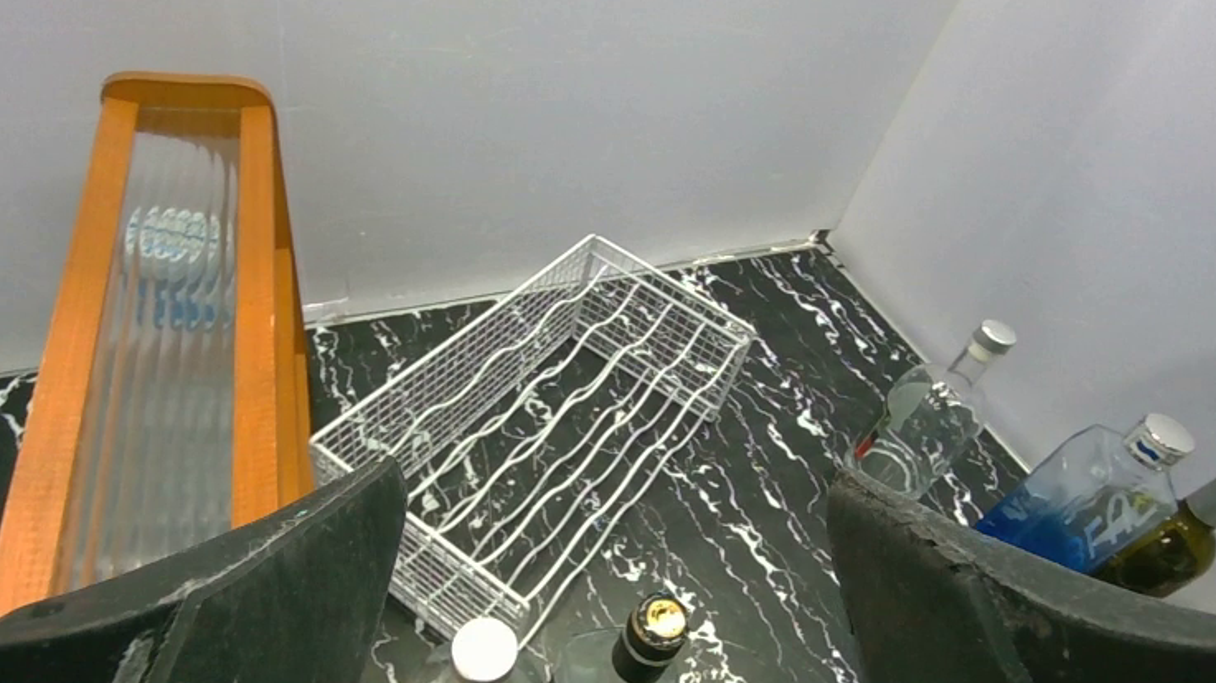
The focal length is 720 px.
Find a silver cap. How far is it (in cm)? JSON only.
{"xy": [1160, 442], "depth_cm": 46.9}
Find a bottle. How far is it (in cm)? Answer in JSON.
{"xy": [1170, 555], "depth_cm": 56.1}
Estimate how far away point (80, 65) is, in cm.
54.4
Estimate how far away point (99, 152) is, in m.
0.457
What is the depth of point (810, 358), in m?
0.923
